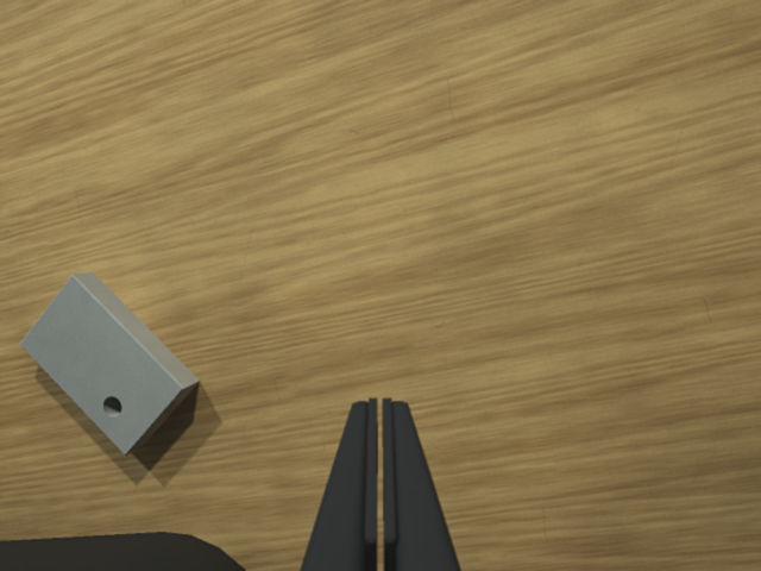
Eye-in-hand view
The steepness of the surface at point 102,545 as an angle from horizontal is 90 degrees.
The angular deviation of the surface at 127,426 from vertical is 90 degrees.
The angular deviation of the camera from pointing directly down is 12 degrees.
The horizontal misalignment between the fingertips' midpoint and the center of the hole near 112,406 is 5in.
